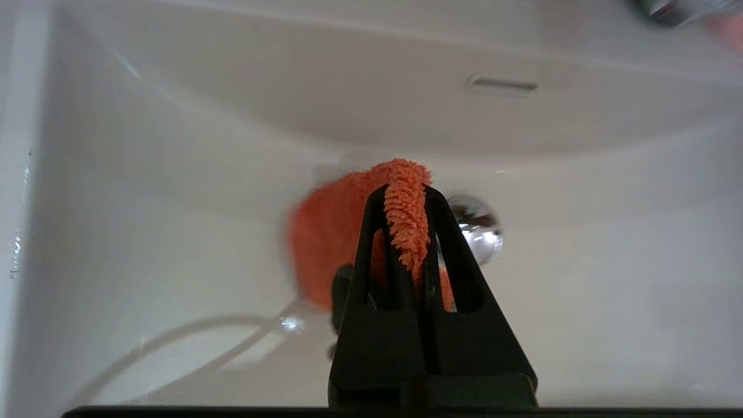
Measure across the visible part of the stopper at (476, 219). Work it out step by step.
Actual size ≈ 6.5 cm
Endpoints: (464, 194), (495, 255)
Size in the image = √((495 - 464)² + (255 - 194)²) = 68 px
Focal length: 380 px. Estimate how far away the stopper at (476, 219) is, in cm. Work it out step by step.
Depth = focal length · actual size / size in the image = 380 · 6.5 / 68 = 36.3 cm
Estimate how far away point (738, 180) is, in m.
0.37
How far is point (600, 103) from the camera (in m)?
0.34
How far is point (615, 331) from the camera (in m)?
0.37
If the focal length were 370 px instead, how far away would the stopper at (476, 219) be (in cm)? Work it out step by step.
Depth = focal length · actual size / size in the image = 370 · 6.5 / 68 = 35.4 cm
